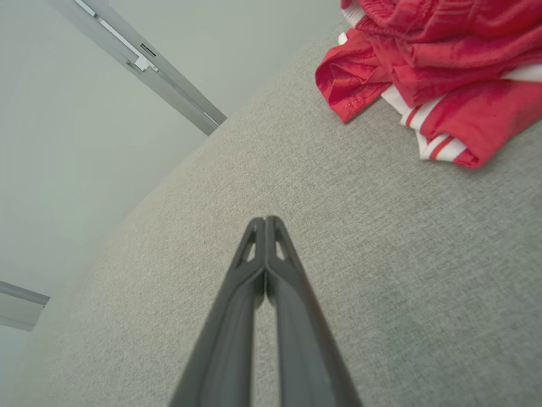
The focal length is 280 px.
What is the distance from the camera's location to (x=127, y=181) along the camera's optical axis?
0.749 metres

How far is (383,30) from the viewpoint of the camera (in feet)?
0.588

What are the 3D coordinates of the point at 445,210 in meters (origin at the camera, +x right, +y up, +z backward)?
(0.087, -0.003, -0.143)

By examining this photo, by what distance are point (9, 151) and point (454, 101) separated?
2.911ft

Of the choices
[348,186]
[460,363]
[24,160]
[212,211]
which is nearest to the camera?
[460,363]

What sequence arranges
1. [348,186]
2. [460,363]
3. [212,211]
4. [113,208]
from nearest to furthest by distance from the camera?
[460,363], [348,186], [212,211], [113,208]

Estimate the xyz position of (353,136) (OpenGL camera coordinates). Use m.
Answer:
(0.059, 0.048, -0.202)

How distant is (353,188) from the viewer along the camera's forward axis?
0.181m

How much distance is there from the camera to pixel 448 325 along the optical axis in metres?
0.121

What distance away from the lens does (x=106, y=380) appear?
248mm

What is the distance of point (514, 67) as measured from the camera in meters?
0.136

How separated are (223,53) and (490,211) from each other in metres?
0.611

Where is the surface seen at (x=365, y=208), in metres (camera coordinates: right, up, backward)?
(0.056, -0.003, -0.169)

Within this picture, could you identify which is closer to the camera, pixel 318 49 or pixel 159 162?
pixel 318 49

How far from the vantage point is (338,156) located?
201 millimetres

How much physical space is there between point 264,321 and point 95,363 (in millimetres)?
223

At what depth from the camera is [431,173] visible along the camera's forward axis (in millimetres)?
155

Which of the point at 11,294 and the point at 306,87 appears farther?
the point at 11,294

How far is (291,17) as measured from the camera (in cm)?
57.1

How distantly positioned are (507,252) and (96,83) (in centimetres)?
72.4

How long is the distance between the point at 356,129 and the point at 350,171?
0.122 ft

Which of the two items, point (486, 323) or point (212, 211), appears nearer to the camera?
point (486, 323)

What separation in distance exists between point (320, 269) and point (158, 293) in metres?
0.173
